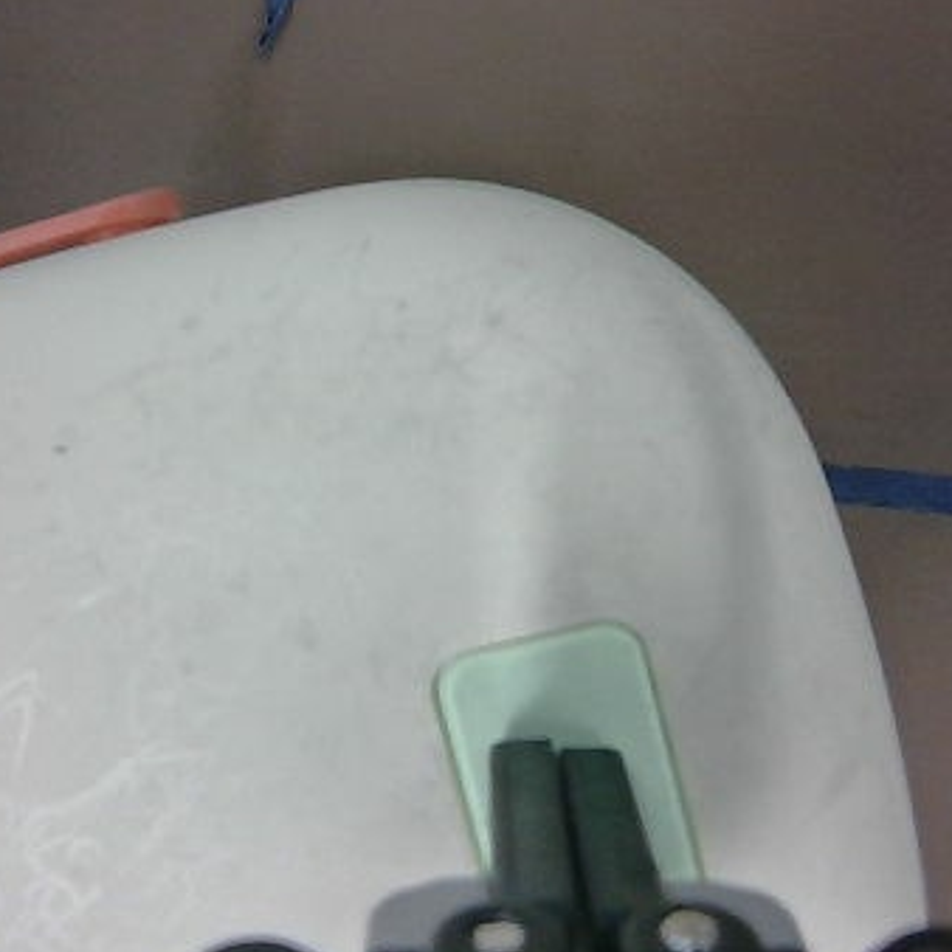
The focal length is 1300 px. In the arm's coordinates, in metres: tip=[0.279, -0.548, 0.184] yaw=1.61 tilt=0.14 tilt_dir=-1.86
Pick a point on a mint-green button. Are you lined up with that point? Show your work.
Mint-green button: at (528, 697)
Where the gripper would land: (602, 538)
Gap right in the image ≈ -0.003 m
Gap up in the image ≈ 0.017 m, after correcting for the viewing angle (in raw pixels, the point is below the landing spot)
Image right, in the arm's axes = (cos(yaw), sin(yaw)) = (cos(1.61), sin(1.61)) = (-0.039, 0.999)
Image up, in the arm's axes = (-sin(yaw), cos(yaw)) = (-0.999, -0.039)
Move = gap right · image right + gap up · image up = -0.003 · (-0.039, 0.999) + 0.017 · (-0.999, -0.039) = (-0.017, -0.004) m
Goal = tip + move = (0.279, -0.548) + (-0.017, -0.004) = (0.262, -0.552) m
Distance to move = √((-0.017)² + (-0.004)²) = 0.017 m
Lined up (within 0.02 m)? 0.017 < 0.02, so yes
